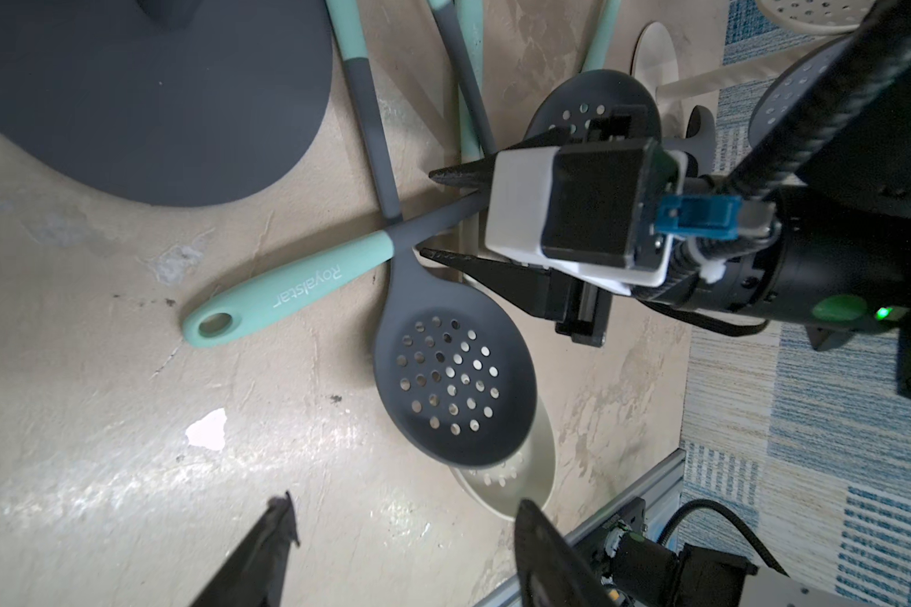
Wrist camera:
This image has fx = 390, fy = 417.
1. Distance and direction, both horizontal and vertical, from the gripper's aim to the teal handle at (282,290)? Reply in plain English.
5.3 cm to the left and 1.4 cm up to line up with the teal handle at (282,290).
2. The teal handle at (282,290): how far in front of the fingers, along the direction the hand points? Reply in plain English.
I'd say 9.0 cm.
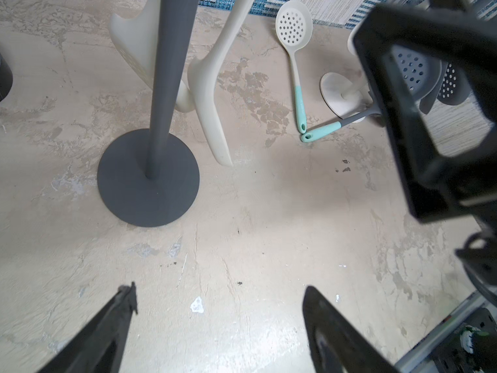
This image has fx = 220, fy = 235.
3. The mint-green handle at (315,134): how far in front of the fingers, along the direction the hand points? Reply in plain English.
I'd say 36.2 cm.
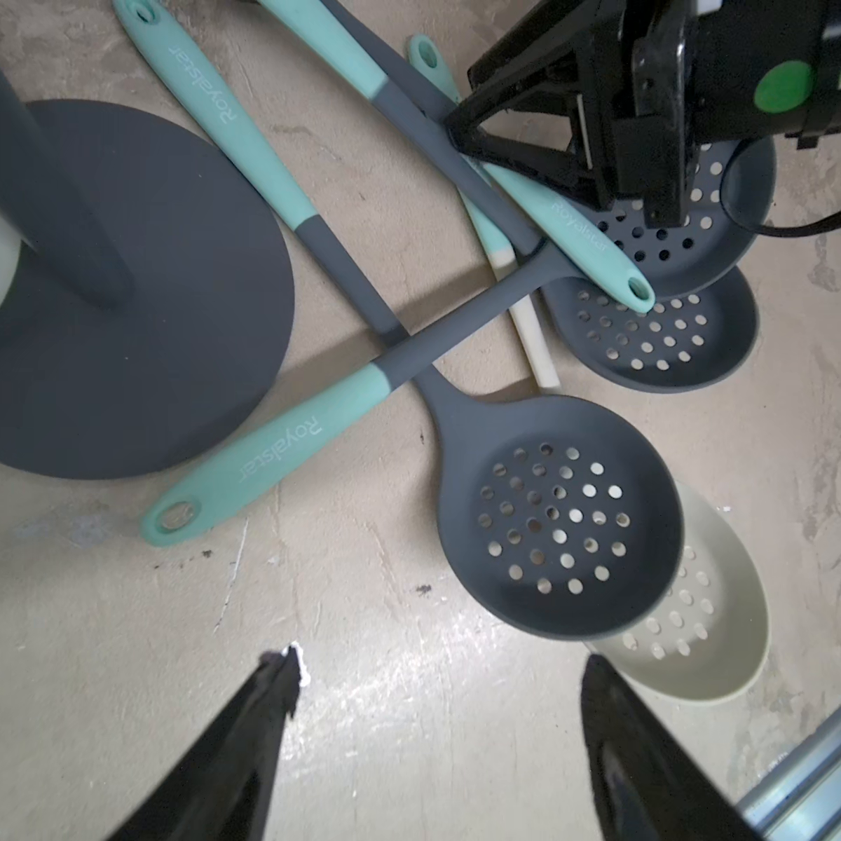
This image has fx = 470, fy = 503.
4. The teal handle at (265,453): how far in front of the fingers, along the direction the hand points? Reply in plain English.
I'd say 9.0 cm.
